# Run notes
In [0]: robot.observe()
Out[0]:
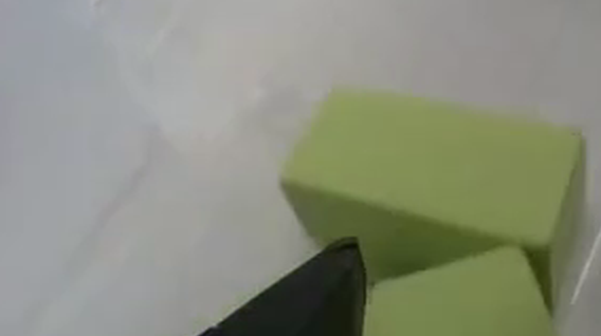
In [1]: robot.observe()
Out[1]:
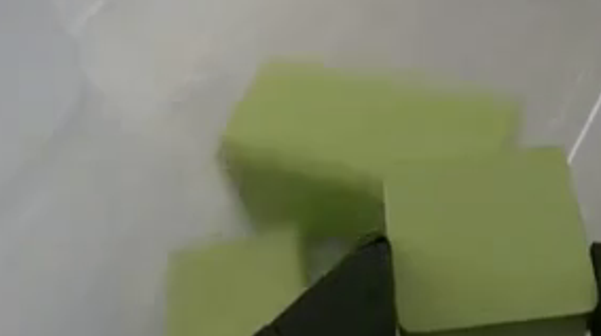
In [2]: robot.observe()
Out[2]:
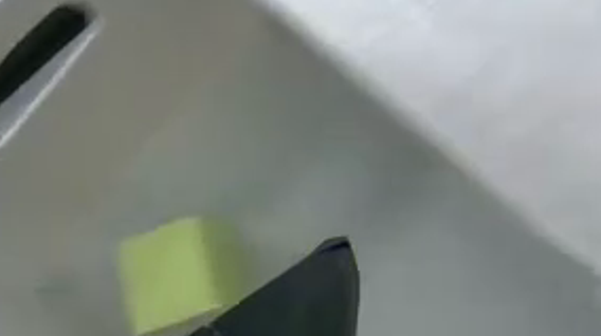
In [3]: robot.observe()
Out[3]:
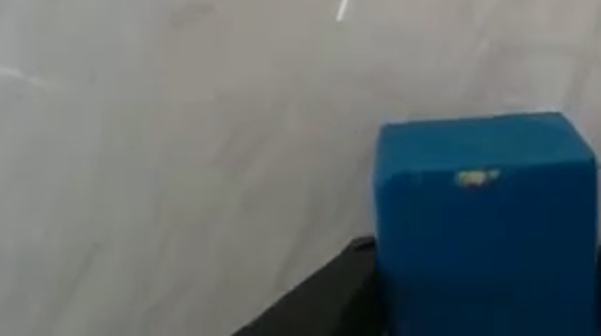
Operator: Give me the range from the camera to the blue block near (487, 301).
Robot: roughly 3.4 inches
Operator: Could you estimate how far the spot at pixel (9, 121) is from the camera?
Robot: roughly 4.7 inches
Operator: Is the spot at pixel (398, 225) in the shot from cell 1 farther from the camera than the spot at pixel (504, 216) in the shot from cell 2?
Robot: nope
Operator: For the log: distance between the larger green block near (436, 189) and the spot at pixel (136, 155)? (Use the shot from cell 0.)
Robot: roughly 4.1 inches
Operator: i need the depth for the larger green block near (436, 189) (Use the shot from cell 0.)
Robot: roughly 5.3 inches
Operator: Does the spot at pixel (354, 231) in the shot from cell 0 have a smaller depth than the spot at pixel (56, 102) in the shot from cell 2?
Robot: yep
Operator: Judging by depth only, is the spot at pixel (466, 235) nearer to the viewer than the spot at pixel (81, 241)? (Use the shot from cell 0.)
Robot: yep
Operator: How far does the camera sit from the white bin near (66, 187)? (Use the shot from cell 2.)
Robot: roughly 10.0 inches
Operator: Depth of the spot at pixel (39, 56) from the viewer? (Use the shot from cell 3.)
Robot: roughly 4.7 inches
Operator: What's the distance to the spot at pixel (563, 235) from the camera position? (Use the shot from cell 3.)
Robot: roughly 3.3 inches
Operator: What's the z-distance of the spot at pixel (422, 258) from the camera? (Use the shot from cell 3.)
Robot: roughly 3.4 inches
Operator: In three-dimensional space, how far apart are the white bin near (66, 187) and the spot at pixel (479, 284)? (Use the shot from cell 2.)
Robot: roughly 5.7 inches
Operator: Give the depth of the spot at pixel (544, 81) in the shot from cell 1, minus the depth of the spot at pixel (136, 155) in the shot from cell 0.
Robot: -1.2 inches
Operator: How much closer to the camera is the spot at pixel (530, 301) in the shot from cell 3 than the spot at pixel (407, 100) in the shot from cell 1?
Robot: 2.4 inches
